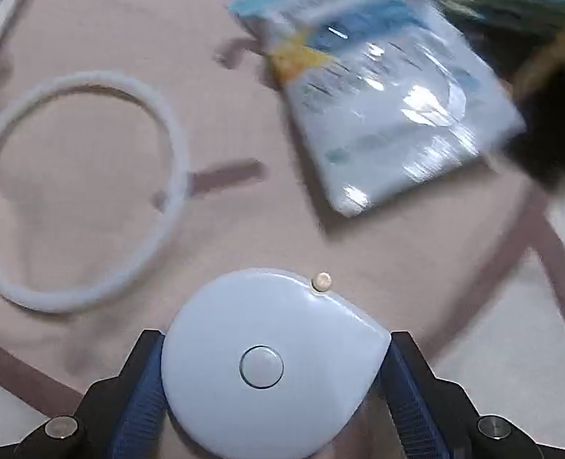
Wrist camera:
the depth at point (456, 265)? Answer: 112 mm from the camera.
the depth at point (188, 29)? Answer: 129 mm from the camera.
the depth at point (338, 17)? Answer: 129 mm from the camera.
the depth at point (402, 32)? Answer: 127 mm from the camera.
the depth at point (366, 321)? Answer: 106 mm from the camera.
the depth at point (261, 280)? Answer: 108 mm from the camera.
